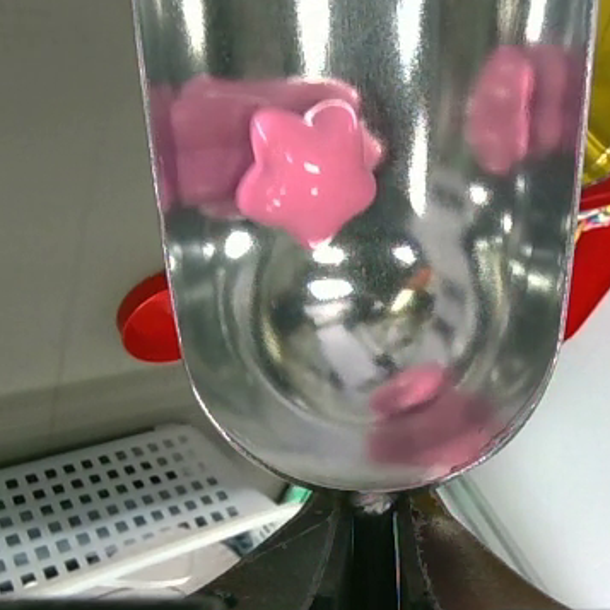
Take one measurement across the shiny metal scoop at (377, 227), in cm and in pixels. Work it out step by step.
Actual span ≈ 6.4 cm
Edge pixels: (164, 227), (573, 227)
Apparent span = 573 - 164 = 409 px
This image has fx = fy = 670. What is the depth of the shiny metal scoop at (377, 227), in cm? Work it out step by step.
Distance from the camera = focal length × actual span / apparent span = 670 × 6.4 / 409 = 10.5 cm
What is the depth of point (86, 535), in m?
0.37
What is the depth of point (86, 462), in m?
0.41
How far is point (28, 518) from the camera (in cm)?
36.6
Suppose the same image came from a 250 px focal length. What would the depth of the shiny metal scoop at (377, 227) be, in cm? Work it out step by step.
Distance from the camera = focal length × actual span / apparent span = 250 × 6.4 / 409 = 3.9 cm
